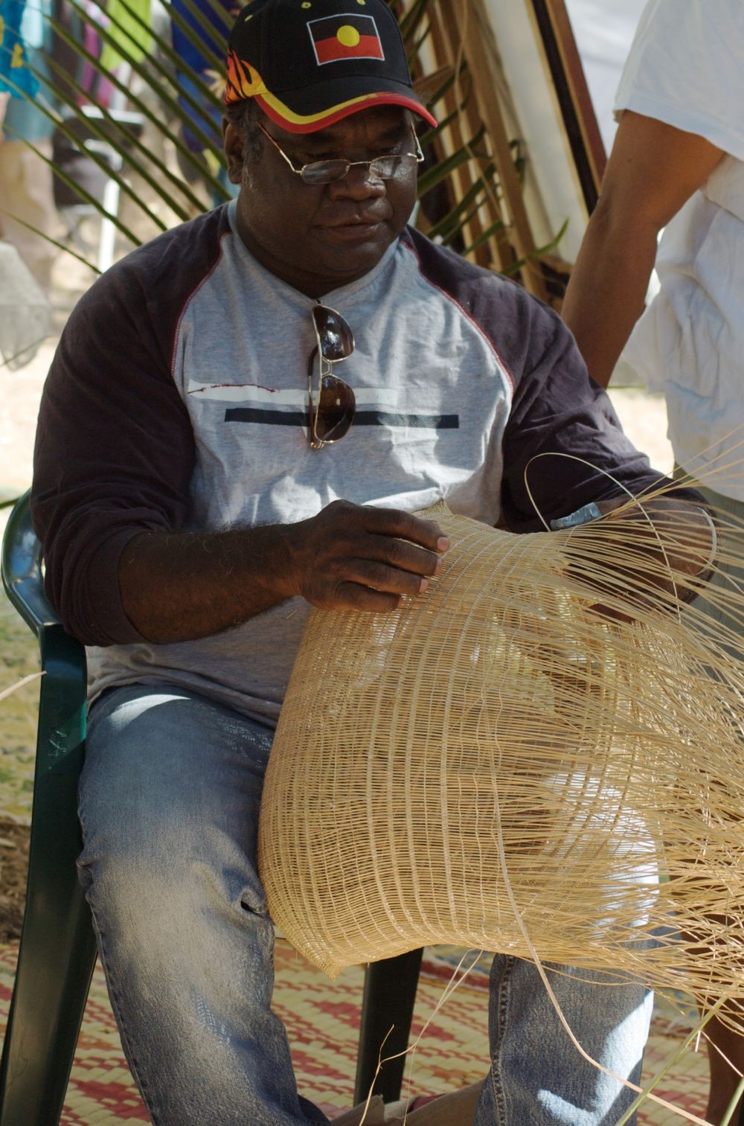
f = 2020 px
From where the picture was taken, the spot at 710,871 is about 1513 mm away.
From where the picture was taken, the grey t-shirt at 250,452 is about 1903 mm away.
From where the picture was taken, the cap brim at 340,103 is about 1893 mm away.
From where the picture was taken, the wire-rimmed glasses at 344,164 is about 1903 mm away.
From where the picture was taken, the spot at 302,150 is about 1918 mm away.
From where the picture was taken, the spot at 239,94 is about 1974 mm away.
